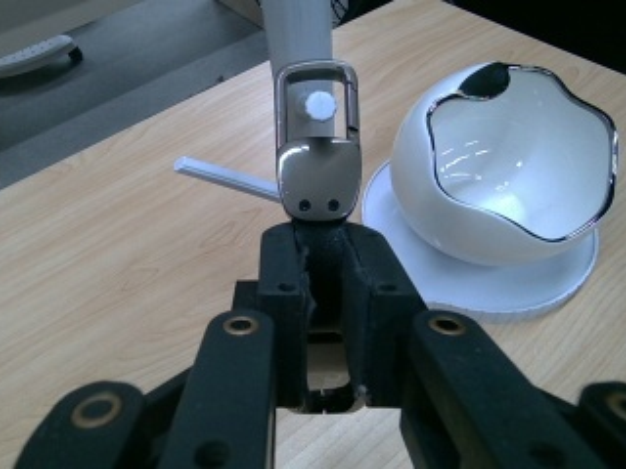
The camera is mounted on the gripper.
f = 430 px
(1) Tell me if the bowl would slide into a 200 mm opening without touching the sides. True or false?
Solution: true
